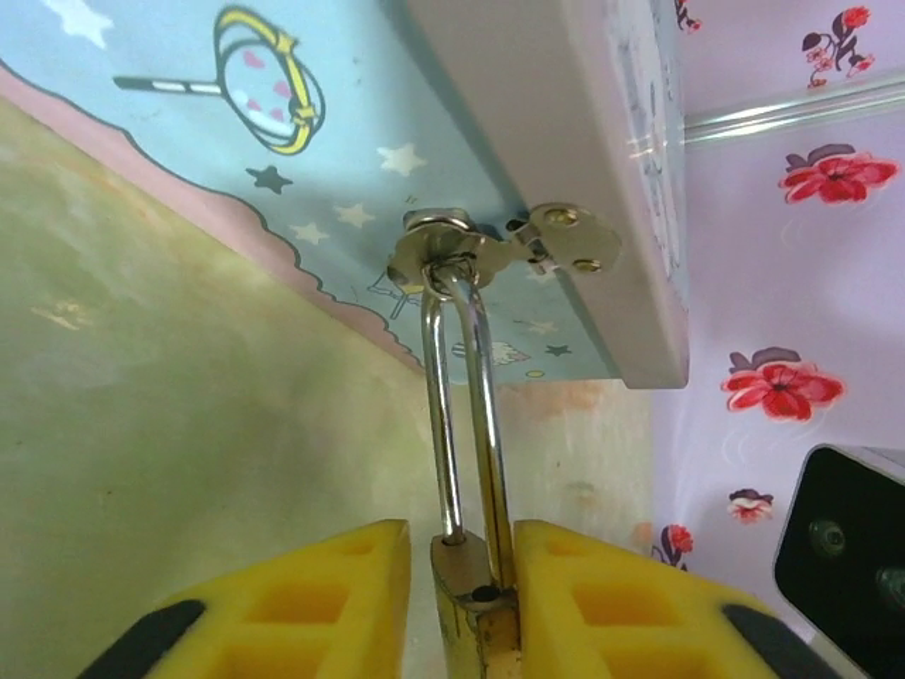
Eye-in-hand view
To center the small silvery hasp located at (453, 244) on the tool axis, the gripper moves 0.1 inches left and 1.6 inches up.
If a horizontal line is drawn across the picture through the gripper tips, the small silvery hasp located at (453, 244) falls above it.
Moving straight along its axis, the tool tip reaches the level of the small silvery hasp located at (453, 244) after 0.8 inches.
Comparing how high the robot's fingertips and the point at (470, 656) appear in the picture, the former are higher.
